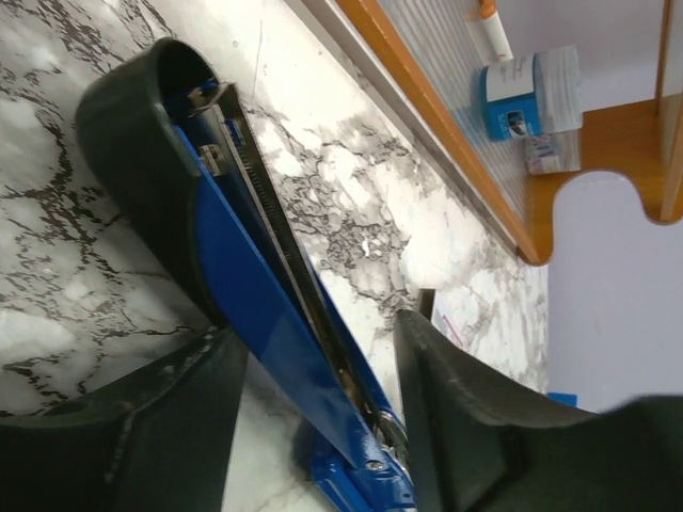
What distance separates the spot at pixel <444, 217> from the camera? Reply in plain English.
Maybe 337 millimetres.
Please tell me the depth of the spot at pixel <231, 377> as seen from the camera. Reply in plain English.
126 millimetres from the camera.
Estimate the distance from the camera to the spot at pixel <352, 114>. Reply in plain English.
About 228 millimetres.
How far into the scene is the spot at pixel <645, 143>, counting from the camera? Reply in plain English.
It's about 512 millimetres away.
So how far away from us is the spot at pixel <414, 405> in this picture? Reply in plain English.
I'd say 117 millimetres.
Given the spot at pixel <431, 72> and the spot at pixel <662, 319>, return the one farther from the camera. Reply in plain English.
The spot at pixel <662, 319> is deeper.
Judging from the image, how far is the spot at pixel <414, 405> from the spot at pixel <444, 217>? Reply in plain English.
It's about 237 millimetres.
